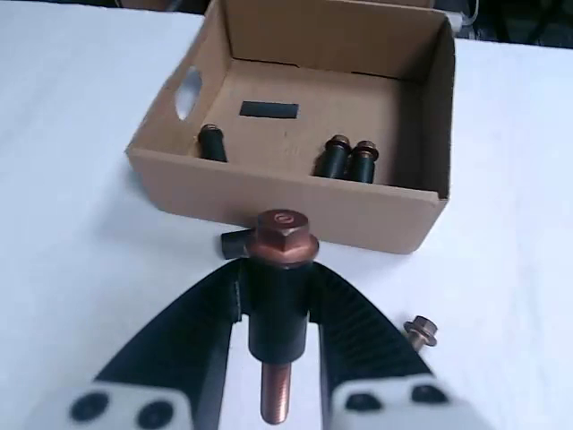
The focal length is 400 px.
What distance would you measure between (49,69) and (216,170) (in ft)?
0.92

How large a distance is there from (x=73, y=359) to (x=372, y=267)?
0.19 meters

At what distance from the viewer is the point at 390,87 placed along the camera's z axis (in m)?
0.36

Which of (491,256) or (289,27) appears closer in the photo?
(491,256)

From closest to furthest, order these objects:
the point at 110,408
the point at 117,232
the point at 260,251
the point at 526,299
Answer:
the point at 110,408 < the point at 260,251 < the point at 526,299 < the point at 117,232

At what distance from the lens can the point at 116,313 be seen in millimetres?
254

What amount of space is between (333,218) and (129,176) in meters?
0.17

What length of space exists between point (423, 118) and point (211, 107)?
180 millimetres

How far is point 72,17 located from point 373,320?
499 mm

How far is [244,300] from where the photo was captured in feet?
0.42

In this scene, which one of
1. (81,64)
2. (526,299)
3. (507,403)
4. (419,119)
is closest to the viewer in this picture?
(507,403)

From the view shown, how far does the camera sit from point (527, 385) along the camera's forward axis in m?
0.22

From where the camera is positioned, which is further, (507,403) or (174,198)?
(174,198)

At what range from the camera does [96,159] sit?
32.6 cm

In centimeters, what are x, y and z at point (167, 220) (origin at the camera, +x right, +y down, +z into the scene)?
(-9.1, 0.4, 29.1)

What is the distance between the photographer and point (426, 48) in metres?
0.33

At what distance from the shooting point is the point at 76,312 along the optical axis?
0.26 meters

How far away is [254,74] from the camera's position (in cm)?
37.5

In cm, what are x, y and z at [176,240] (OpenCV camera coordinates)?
(-8.2, 1.8, 28.1)

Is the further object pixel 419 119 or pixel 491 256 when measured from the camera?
pixel 419 119

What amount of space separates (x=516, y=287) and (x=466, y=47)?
0.25 m

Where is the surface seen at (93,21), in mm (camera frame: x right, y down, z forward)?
(-219, -212, 441)

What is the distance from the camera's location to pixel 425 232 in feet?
0.80
